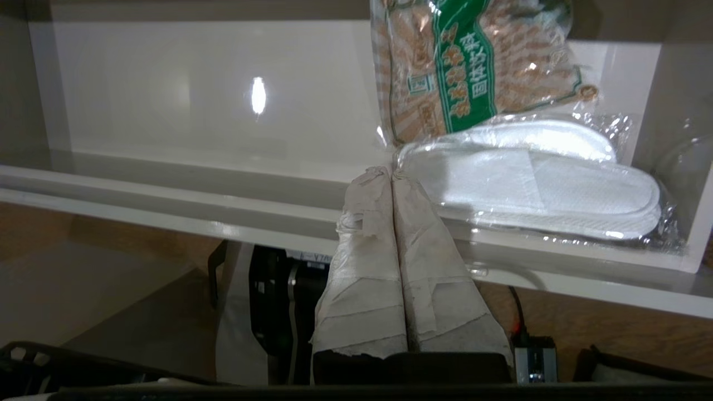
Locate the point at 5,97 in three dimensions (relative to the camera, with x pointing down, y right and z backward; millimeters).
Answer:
(-204, -662, -660)

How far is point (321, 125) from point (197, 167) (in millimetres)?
245

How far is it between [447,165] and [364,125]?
0.181m

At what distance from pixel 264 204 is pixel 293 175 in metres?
0.184

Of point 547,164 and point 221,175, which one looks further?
point 221,175

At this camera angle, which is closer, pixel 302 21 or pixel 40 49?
pixel 302 21

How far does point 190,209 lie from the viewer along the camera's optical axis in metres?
0.421

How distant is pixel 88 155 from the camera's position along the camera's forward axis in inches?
27.78

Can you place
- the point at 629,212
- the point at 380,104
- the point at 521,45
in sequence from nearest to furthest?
1. the point at 629,212
2. the point at 521,45
3. the point at 380,104

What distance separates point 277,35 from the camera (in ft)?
1.808

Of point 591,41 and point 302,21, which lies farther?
point 302,21

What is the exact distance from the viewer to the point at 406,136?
0.505 metres

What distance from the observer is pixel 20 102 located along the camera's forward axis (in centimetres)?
68.5

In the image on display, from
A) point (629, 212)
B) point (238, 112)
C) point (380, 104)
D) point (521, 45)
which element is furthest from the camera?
point (238, 112)

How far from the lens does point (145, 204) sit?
42.8 cm

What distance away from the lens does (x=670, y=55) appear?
407mm

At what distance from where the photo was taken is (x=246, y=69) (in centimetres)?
57.8

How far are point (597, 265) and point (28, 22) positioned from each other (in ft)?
3.314

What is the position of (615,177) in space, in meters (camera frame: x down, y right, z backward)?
(-0.029, 0.267, -0.371)

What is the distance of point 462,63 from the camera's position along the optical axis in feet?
1.417

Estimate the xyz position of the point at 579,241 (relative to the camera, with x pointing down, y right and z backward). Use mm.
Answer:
(35, 216, -350)

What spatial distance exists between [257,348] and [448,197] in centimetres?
68.2

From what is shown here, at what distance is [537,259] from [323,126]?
0.369m
